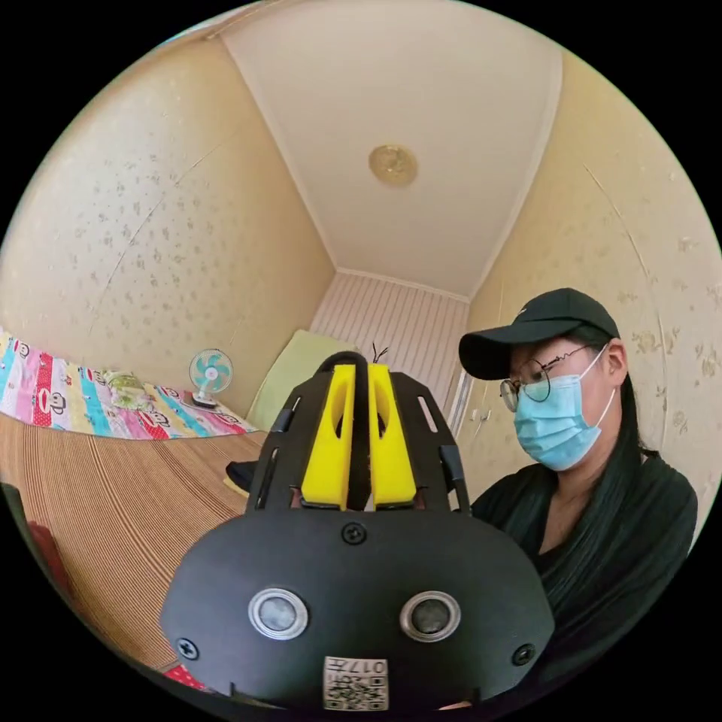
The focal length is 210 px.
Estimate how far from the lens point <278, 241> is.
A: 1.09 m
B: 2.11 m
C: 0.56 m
B
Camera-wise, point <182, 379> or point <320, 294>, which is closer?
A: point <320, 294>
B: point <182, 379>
B
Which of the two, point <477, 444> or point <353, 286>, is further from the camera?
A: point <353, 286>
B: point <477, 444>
A
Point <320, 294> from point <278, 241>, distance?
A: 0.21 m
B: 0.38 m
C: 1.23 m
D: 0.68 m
C
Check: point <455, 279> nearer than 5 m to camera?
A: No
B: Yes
B
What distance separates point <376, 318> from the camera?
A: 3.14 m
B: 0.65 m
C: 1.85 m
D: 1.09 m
A
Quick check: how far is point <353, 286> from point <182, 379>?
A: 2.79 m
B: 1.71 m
A
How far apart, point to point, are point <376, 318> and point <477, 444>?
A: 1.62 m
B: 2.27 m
B
